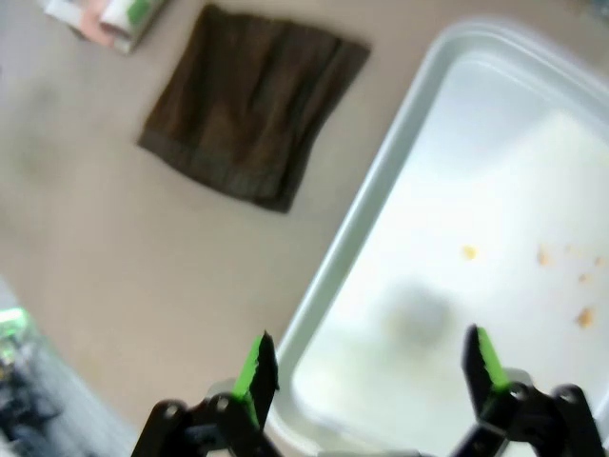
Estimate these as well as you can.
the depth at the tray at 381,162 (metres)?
It's about 0.221 m away.
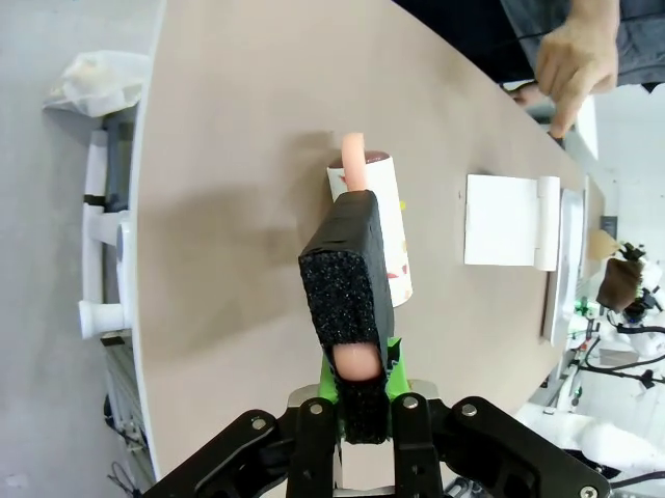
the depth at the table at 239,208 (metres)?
It's about 0.207 m away.
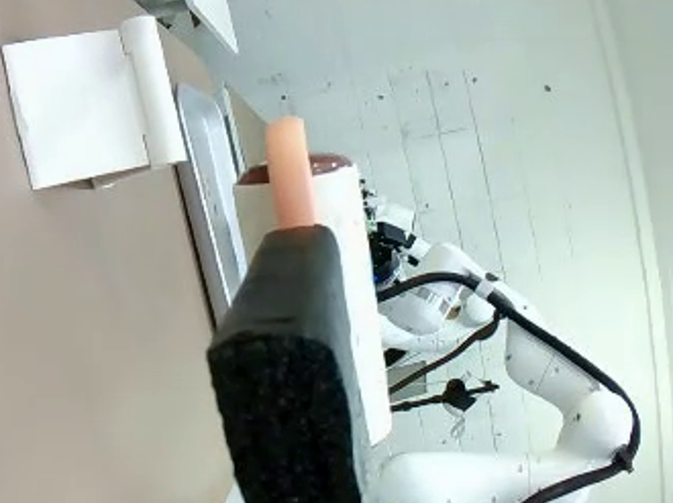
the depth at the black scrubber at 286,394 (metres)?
It's about 0.091 m away.
